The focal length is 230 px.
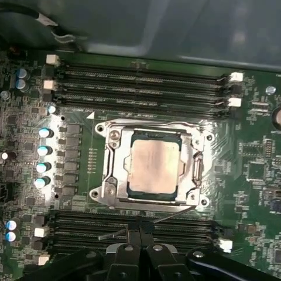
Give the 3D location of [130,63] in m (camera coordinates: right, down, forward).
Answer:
(-0.009, -0.066, 0.202)

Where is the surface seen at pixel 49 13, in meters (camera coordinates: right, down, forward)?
(-0.059, -0.083, 0.147)

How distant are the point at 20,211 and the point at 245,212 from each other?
198 millimetres

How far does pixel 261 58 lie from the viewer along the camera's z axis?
194 millimetres

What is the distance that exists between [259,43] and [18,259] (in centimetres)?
25.5

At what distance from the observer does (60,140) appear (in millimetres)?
194

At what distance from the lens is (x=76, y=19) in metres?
0.153

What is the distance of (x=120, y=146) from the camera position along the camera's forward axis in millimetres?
194

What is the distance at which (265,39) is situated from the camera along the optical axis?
6.42 inches

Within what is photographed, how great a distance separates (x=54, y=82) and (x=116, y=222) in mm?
126

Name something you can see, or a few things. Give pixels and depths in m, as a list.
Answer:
- cpu [154, 167]: 0.195 m

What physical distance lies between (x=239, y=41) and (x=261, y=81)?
6.3cm

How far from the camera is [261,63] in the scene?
205mm

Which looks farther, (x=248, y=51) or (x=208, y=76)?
(x=208, y=76)

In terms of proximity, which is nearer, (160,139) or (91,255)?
(91,255)

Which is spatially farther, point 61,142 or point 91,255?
point 61,142

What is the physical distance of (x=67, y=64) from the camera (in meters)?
0.191

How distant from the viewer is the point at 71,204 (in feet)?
0.638
